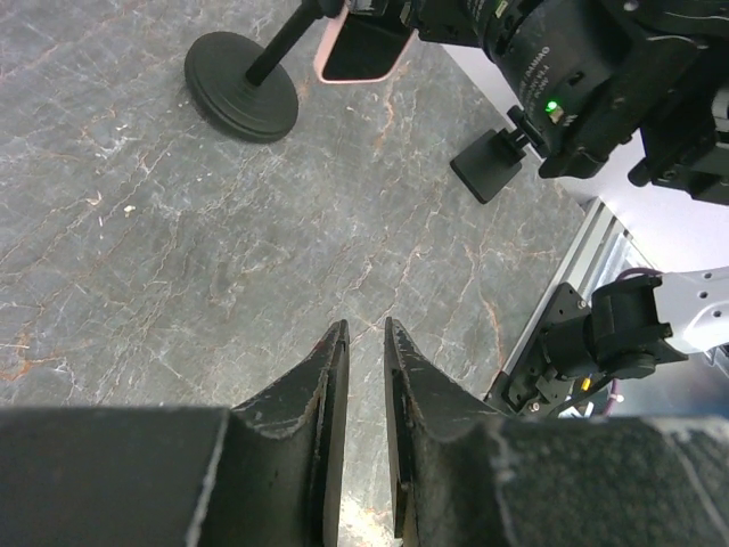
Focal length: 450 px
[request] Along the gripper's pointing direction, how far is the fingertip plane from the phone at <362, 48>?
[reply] About 24.5 centimeters along the axis.
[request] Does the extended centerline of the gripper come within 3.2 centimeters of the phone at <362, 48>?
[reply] yes
